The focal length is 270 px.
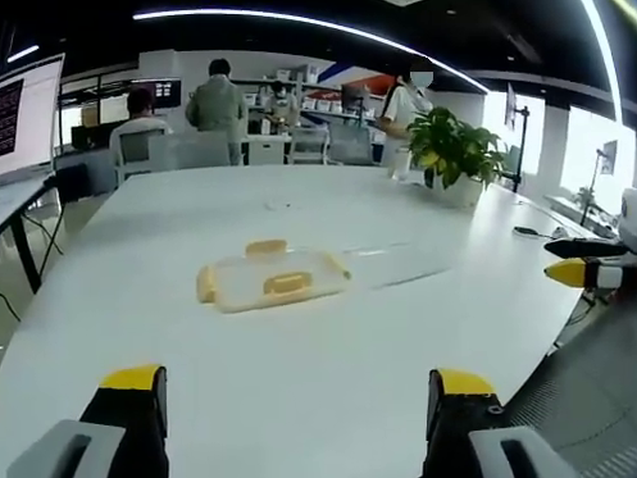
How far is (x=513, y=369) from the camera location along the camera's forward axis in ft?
0.755

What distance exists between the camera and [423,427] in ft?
0.582

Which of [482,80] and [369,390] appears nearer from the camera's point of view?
[369,390]

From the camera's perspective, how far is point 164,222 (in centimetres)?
51.8

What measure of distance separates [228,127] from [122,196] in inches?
80.46

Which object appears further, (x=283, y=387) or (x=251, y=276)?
(x=251, y=276)

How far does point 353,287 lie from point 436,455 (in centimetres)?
31.4

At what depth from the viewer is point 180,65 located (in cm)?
439.6

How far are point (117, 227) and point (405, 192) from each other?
920 mm

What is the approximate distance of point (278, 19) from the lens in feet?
13.445

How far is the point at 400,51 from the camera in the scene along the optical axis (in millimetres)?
5201

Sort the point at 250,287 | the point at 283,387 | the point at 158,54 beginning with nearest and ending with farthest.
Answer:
1. the point at 283,387
2. the point at 250,287
3. the point at 158,54

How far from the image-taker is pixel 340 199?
770 mm

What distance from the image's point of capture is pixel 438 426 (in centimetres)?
6.6

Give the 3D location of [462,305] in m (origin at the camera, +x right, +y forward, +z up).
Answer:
(0.211, 0.348, -0.095)

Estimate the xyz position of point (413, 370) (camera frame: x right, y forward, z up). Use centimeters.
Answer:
(9.8, 23.9, -13.2)

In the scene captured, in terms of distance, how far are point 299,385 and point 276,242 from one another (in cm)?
22.6

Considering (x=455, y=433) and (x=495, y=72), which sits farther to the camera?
(x=495, y=72)

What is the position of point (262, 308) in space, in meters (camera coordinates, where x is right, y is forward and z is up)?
(-0.067, 0.311, -0.083)

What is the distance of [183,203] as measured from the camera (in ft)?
2.094

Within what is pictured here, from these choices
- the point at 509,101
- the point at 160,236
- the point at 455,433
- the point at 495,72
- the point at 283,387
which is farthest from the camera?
the point at 495,72

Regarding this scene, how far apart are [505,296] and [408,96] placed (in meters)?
1.693

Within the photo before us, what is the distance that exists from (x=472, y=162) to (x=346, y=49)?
6335 millimetres
